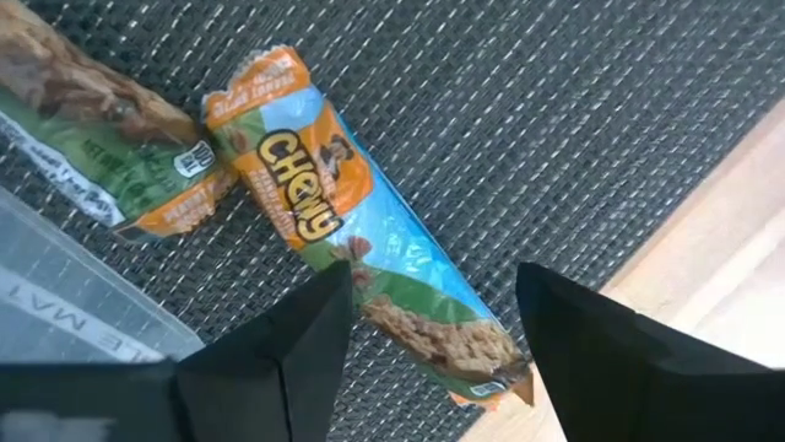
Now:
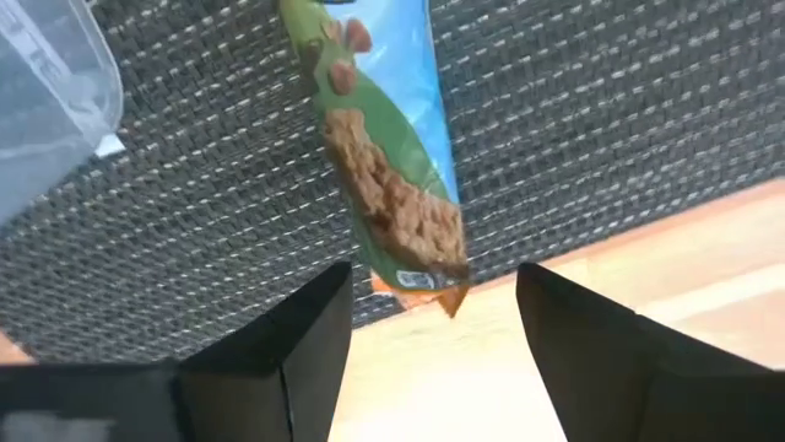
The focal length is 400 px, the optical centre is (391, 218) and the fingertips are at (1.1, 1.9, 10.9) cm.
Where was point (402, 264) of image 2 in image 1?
[472, 382]
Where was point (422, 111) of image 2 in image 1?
[424, 265]
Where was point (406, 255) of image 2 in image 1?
[471, 375]
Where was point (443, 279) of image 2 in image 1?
[508, 379]
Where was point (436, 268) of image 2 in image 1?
[498, 374]
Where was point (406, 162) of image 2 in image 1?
[434, 310]
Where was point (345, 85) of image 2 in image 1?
[365, 283]
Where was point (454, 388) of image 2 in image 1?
out of view
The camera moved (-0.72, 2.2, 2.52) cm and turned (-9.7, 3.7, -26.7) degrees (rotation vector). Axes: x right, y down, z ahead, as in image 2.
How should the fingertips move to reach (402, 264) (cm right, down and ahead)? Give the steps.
Match in image 1: (472, 382)
Lens distortion: small
Without the rotation = (472, 382) rotated by (9.7, -3.7, 26.7) degrees = (380, 321)
Shift in y = 321 - 264 = 57 px
Pixels from centre = 321 - 218 = 103 px
Depth = (focal length * move down - pixels from centre * move ahead) / shift = (400 * 2.2 - 103 * 2.52) / 57 = (880 - 259.56) / 57 = 620.44 / 57 = 10.9 cm
Right of the camera = (x - centre x) * depth / focal length = (402 - 391) * 10.9 / 400 = 0.3 cm
Down from the camera = (y - centre y) * depth / focal length = (264 - 218) * 10.9 / 400 = 1.3 cm
From the fingertips = (right, down, depth) - fingertips = (0.3, 1.3, 10.9) - (1.1, 1.9, 10.9) = (-0.8, -0.6, 0.0) cm
Between the fingers? yes
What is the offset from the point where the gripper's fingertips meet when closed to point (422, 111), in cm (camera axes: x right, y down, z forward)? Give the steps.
Match in image 1: (424, 265)
Lens distortion: small
Without the rotation = (424, 265) rotated by (9.7, -3.7, 26.7) degrees = (390, 203)
Shift in y = 203 - 111 = 92 px
Pixels from centre = 203 - 218 = -15 px
Depth = (focal length * move down - pixels from centre * move ahead) / shift = (400 * 2.2 - (-15) * 2.52) / 92 = (880 - (-37.8)) / 92 = 917.8 / 92 = 10.0 cm
Right of the camera = (x - centre x) * depth / focal length = (422 - 391) * 10.0 / 400 = 0.8 cm
Down from the camera = (y - centre y) * depth / focal length = (111 - 218) * 10.0 / 400 = -2.7 cm
From the fingertips = (right, down, depth) - fingertips = (0.8, -2.7, 10.0) - (1.1, 1.9, 10.9) = (-0.3, -4.6, -0.9) cm
Between the fingers? no
